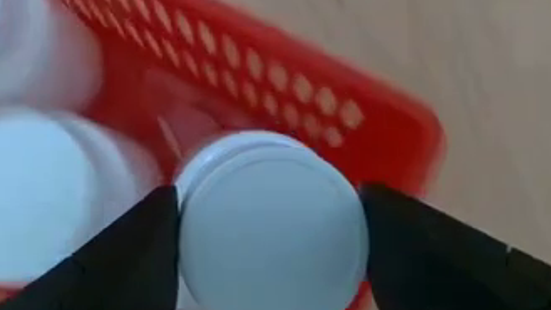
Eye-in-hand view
Between the surface at (x=442, y=284) and the surface at (x=434, y=84), the one lying at greater depth is the surface at (x=434, y=84).
Between the pill bottle located at (x=273, y=238) and the surface at (x=479, y=265), the one lying at greater depth is the pill bottle located at (x=273, y=238).
Between the surface at (x=389, y=238) and the surface at (x=484, y=200), the one lying at greater depth is the surface at (x=484, y=200).
The surface at (x=277, y=302) lies at a distance from the surface at (x=131, y=218) of about three centimetres.
The surface at (x=277, y=302) appears at a camera distance of ten centimetres.
Judging by eye, the surface at (x=131, y=218) is nine centimetres from the camera.
